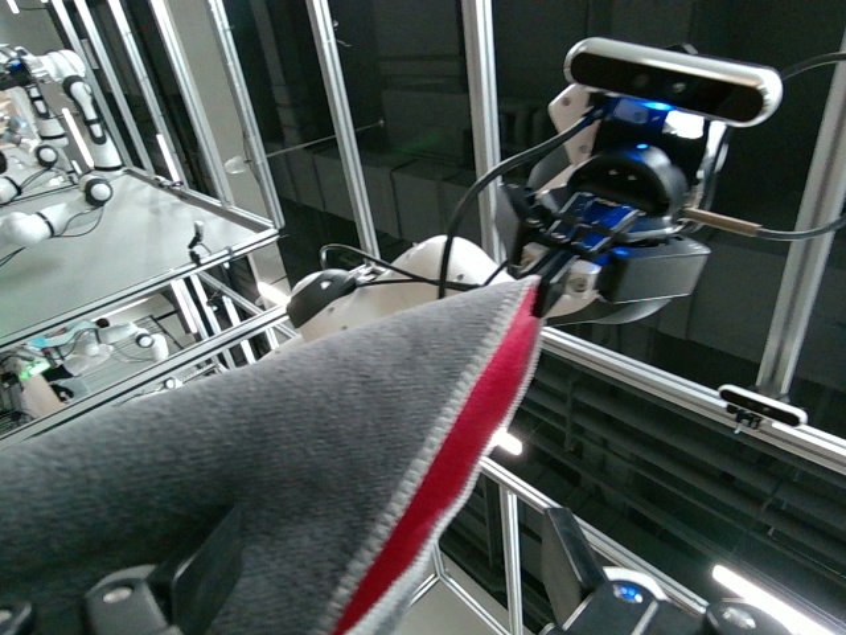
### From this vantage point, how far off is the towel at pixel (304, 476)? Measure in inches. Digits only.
5.2

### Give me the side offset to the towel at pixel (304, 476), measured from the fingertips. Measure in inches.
left by 0.9

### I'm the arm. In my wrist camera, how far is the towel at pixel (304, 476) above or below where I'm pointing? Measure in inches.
up by 1.0

